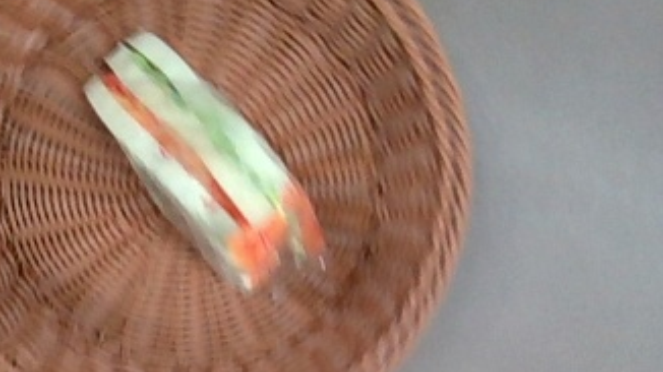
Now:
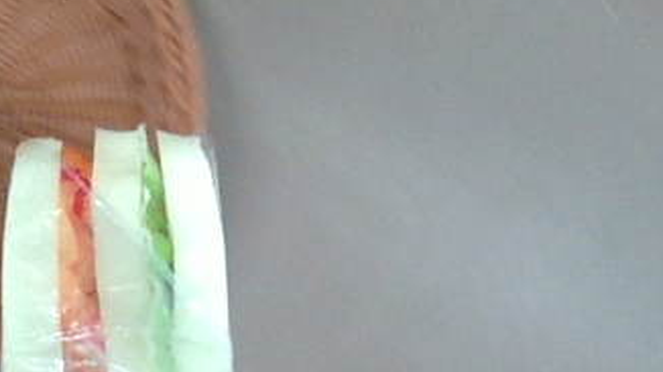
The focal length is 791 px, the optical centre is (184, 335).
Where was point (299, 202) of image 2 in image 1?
[554, 227]
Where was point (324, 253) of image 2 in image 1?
[584, 277]
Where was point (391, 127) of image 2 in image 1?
[649, 132]
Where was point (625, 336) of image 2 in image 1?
out of view
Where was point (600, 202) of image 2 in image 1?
out of view
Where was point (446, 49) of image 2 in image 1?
out of view
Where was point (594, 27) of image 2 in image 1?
out of view
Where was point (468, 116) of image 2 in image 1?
out of view
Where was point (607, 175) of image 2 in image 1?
out of view
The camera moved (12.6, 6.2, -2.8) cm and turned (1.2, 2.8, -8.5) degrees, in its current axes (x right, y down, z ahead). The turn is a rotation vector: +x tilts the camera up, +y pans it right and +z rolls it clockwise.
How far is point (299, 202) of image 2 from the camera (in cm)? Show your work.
Match in image 1: (554, 227)
Lens distortion: small
Without the rotation = (554, 227) rotated by (-1.2, -2.8, 8.5) degrees = (518, 298)
Shift in x = 518 - 299 = 219 px
Pixels from centre = 518 - 184 = 334 px
Depth = (focal length * move right - pixels from centre * move ahead) / shift = (791 * 12.6 - 334 * (-2.8)) / 219 = (9966.6 - (-935.2)) / 219 = 10901.8 / 219 = 49.8 cm
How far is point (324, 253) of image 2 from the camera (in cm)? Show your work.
Match in image 1: (584, 277)
Lens distortion: small
Without the rotation = (584, 277) rotated by (-1.2, -2.8, 8.5) degrees = (539, 350)
Shift in x = 539 - 324 = 215 px
Pixels from centre = 539 - 184 = 355 px
Depth = (focal length * move right - pixels from centre * move ahead) / shift = (791 * 12.6 - 355 * (-2.8)) / 215 = (9966.6 - (-994)) / 215 = 10960.6 / 215 = 51.0 cm
